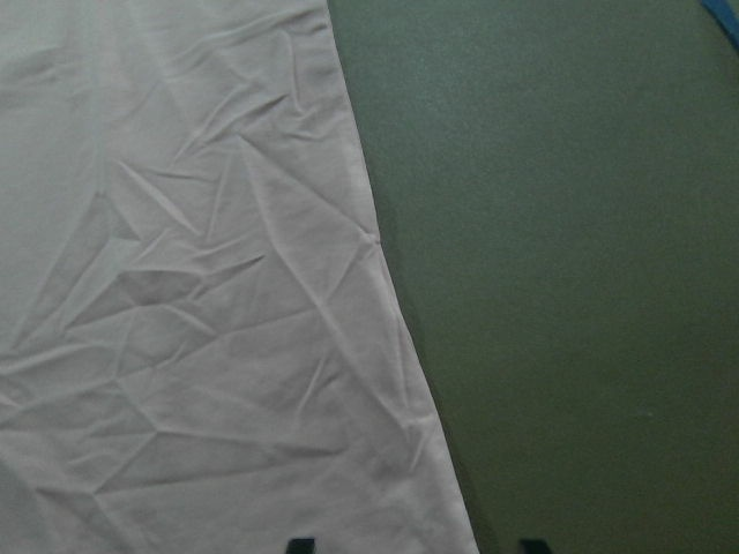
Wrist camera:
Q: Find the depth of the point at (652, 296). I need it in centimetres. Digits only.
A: 19.2
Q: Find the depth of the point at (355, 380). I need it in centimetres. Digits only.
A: 19.5
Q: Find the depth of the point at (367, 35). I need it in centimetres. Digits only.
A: 23.9
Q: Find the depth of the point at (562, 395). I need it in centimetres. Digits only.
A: 18.6
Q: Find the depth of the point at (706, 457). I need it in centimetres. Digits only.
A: 17.5
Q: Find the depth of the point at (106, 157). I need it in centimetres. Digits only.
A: 23.7
